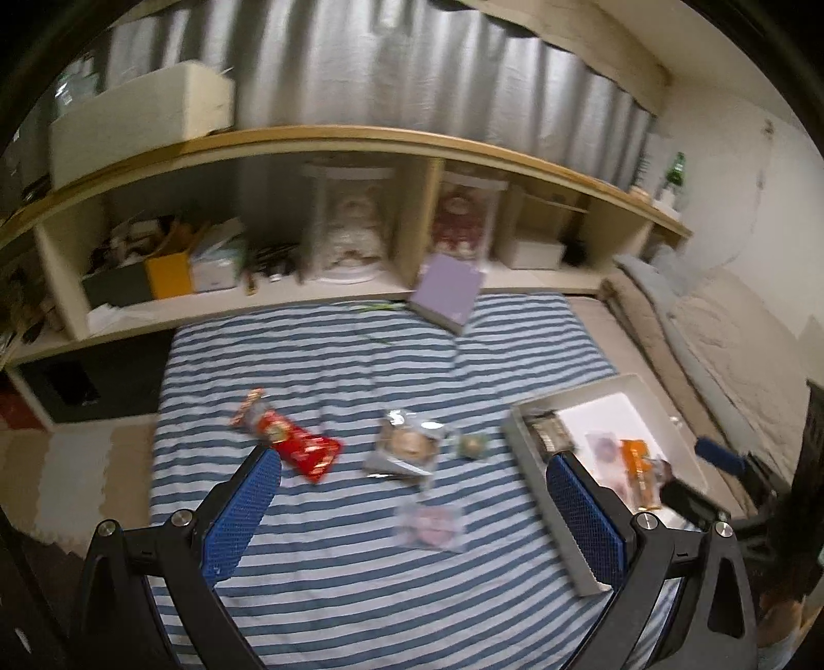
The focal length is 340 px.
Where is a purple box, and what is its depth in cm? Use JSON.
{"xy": [447, 294], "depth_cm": 57.6}
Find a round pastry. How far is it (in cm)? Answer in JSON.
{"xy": [407, 446], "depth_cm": 37.9}
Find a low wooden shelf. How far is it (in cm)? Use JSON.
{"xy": [330, 139], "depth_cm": 38.1}
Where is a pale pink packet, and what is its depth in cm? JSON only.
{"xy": [430, 524], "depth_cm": 33.8}
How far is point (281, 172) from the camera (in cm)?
59.8
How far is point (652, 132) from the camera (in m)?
0.772
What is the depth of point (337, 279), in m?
0.602
